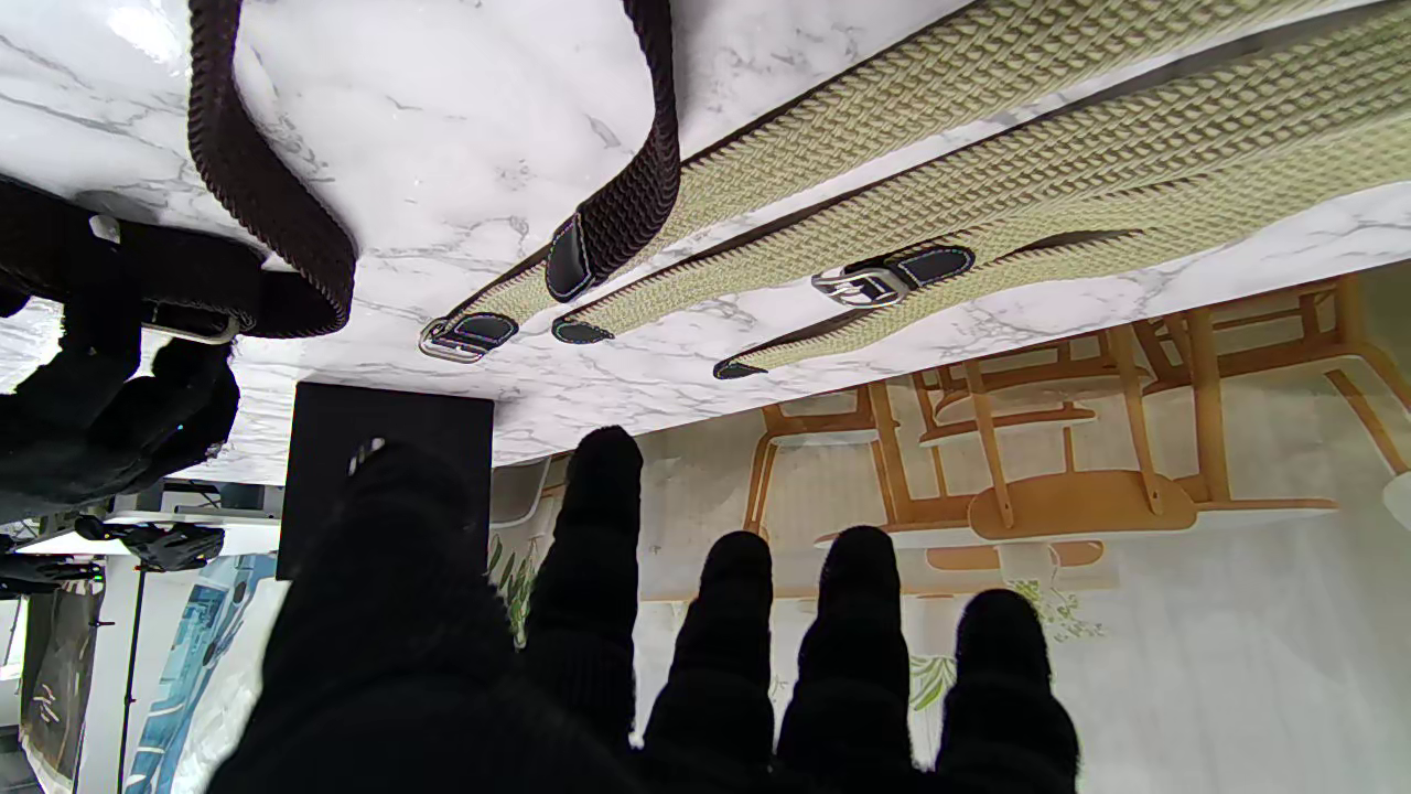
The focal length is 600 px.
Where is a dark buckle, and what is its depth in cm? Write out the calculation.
Location: (869, 288)
Endpoints: (815, 287), (908, 287)
Apparent span = 908 − 815 = 93 px
True span ≈ 4.8 cm
Distance = focal length × true span / apparent span = 600 × 4.8 / 93 = 31.0 cm
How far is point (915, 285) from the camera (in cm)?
31.1
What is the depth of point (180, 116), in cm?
19.2
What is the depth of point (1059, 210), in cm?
24.6
